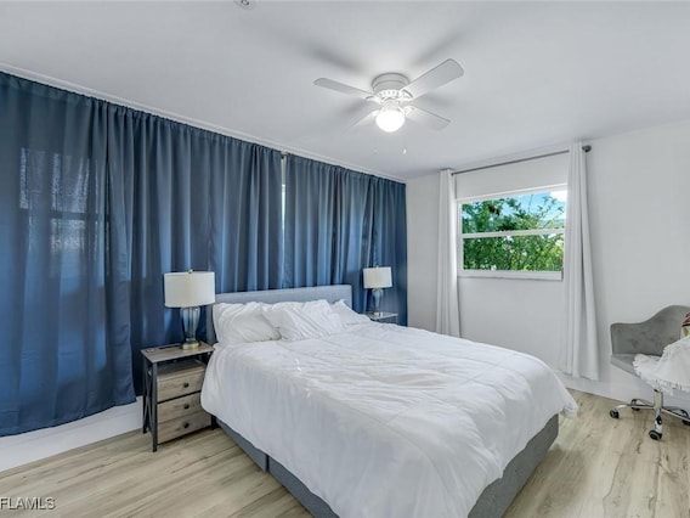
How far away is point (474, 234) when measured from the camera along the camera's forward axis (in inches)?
175

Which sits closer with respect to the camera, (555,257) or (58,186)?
(58,186)

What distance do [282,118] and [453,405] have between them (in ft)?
8.62

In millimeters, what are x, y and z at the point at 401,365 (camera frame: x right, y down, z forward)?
(381, 709, 2186)

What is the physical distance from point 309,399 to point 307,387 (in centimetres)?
10

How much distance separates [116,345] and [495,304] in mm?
3949

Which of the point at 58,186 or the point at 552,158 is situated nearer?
the point at 58,186

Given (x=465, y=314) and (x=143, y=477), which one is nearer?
(x=143, y=477)

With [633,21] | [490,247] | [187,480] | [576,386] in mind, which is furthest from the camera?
[490,247]

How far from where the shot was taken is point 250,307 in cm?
303

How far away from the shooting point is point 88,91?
251cm

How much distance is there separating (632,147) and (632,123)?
0.97 ft

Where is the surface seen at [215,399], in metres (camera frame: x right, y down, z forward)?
(-0.95, 1.04, 2.50)

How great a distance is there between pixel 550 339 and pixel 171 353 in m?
3.81

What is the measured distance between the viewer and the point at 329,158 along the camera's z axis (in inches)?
163

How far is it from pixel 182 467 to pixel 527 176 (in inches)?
170

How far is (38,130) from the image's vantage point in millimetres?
2353

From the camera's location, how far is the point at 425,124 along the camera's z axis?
256 cm

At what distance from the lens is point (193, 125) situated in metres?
3.07

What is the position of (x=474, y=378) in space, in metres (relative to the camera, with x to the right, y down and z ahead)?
(0.76, 0.70, 1.89)

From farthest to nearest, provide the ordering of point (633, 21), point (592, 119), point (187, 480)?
point (592, 119) > point (187, 480) > point (633, 21)

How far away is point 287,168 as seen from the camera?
3780 mm

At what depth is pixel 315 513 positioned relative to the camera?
5.50 ft
